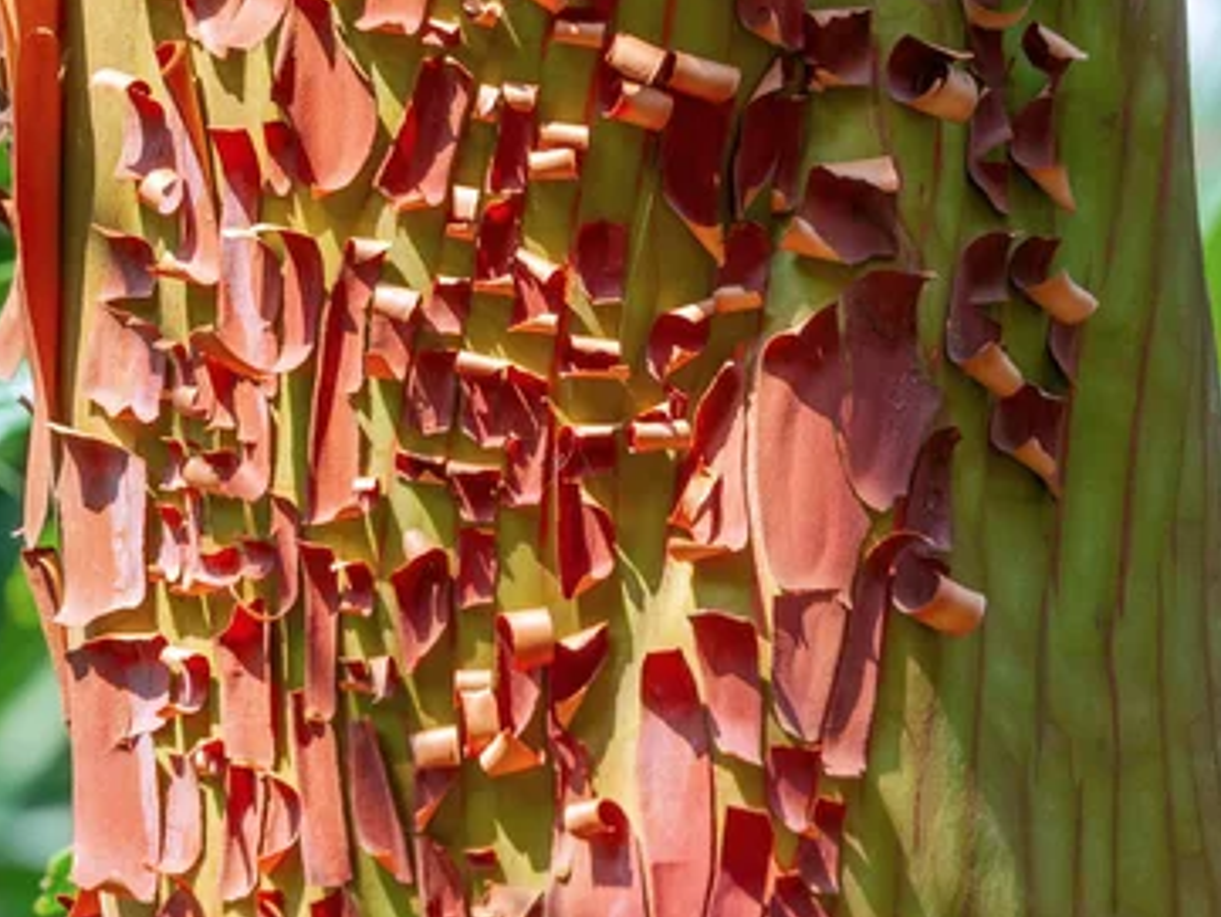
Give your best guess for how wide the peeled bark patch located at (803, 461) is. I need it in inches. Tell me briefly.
My estimate is 0.8 inches.
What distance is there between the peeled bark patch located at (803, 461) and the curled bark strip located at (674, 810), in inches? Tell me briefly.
About 3.2 inches.
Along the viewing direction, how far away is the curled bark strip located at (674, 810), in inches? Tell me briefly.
Around 30.9 inches.
